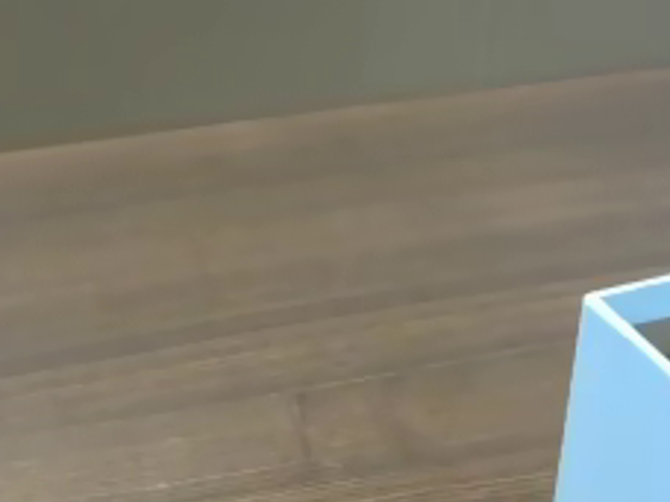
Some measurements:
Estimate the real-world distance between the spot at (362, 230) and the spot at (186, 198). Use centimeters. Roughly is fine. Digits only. 10
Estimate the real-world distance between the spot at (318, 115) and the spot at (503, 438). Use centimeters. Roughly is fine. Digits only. 31
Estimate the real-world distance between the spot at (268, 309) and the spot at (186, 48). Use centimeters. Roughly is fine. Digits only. 22
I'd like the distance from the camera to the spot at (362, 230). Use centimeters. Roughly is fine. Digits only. 50
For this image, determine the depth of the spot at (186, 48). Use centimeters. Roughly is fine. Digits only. 58
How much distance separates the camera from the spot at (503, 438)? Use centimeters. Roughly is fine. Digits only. 37
